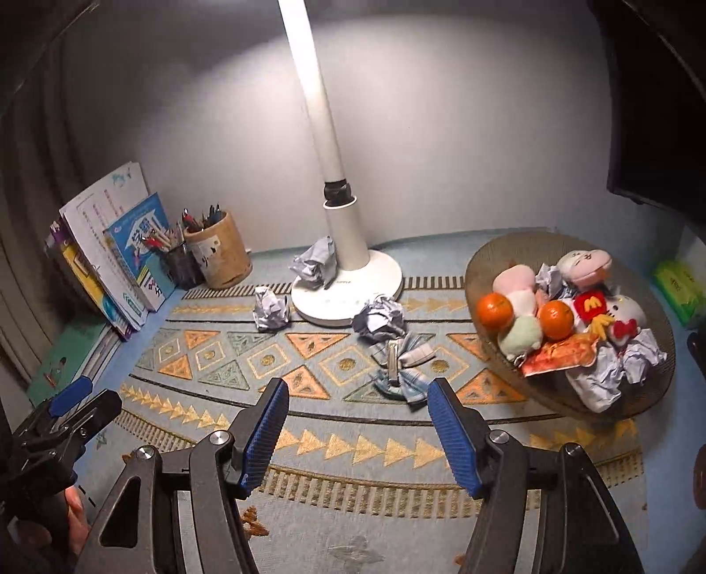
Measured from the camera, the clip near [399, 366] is 272 mm away.
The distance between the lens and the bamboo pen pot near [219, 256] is 418 mm.
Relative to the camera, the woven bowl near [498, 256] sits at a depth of 305 mm.
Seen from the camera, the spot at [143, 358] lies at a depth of 365 mm.
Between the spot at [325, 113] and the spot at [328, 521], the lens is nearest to the spot at [328, 521].
